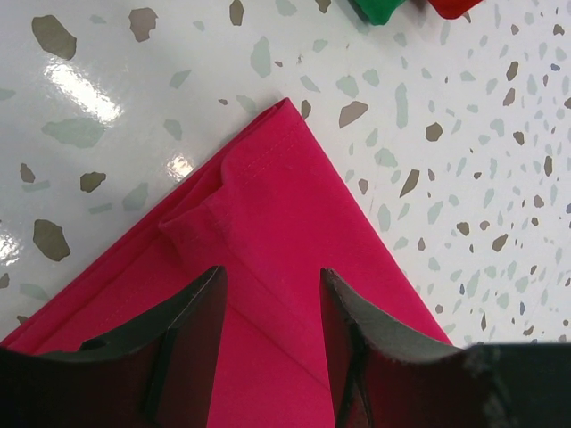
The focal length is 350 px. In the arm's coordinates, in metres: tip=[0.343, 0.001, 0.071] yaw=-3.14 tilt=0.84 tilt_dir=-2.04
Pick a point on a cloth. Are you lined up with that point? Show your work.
Cloth: at (268, 211)
Going straight down, the gripper lands at: (233, 250)
Gap right in the picture ≈ 0.024 m
Gap up in the picture ≈ 0.020 m
Picture right, in the arm's axes = (cos(yaw), sin(yaw)) = (cos(-3.14), sin(-3.14)) = (-1.000, -0.002)
Picture up, in the arm's axes = (-sin(yaw), cos(yaw)) = (0.002, -1.000)
Move = gap right × picture right + gap up × picture up = 0.024 × (-1.000, -0.002) + 0.020 × (0.002, -1.000) = (-0.024, -0.020) m
Goal = tip + move = (0.343, 0.001) + (-0.024, -0.020) = (0.319, -0.019) m
Distance to move = √((-0.024)² + (-0.020)²) = 0.031 m
Lined up (within 0.02 m)? 0.031 ≥ 0.02, so no
